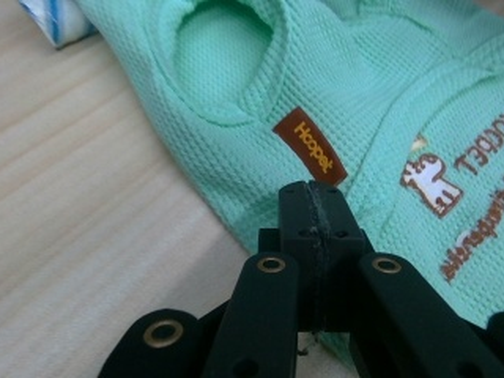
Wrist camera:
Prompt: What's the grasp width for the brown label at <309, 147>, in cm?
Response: 1.0cm

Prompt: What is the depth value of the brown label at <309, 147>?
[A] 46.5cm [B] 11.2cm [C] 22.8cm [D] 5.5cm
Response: [B] 11.2cm

